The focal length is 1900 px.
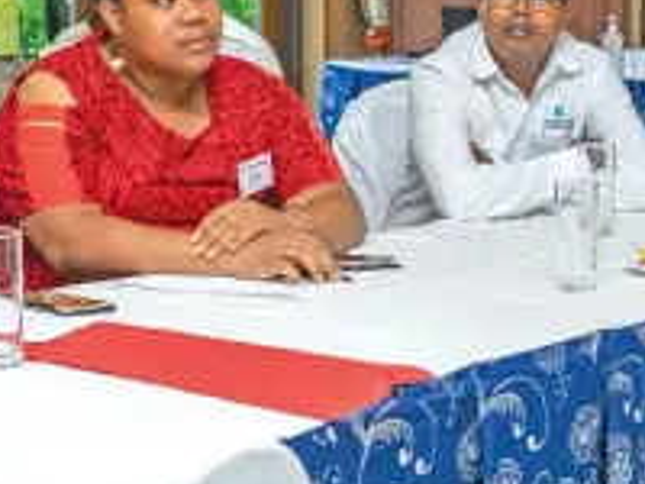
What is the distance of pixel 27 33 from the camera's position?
6.05m

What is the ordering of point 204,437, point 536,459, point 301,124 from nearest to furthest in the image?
point 204,437
point 536,459
point 301,124

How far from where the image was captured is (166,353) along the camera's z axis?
214 cm

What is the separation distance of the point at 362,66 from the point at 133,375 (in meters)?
4.68

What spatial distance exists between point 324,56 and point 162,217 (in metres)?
5.51

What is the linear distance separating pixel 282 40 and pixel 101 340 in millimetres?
6314

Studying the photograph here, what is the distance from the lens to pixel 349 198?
3.01m

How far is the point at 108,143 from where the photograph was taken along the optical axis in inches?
114

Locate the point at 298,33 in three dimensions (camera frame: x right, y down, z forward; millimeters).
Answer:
(-106, -918, 8387)

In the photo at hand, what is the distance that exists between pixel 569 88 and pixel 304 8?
15.6ft

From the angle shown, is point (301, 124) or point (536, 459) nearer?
point (536, 459)

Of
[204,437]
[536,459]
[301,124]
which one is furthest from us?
[301,124]

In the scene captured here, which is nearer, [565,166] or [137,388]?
[137,388]

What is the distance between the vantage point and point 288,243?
2639 millimetres

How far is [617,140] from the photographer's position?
3674 mm

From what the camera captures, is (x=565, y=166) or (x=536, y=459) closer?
(x=536, y=459)

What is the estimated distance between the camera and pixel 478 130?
11.9ft

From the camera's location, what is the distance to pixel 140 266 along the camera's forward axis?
8.73 feet

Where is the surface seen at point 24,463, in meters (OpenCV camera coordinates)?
(-0.26, 0.19, 1.70)

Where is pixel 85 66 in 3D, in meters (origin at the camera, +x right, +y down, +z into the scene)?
(-0.36, -0.27, 2.93)

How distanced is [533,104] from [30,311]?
1556mm

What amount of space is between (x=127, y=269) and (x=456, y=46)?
1.19 m

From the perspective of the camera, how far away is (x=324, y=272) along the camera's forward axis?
261cm
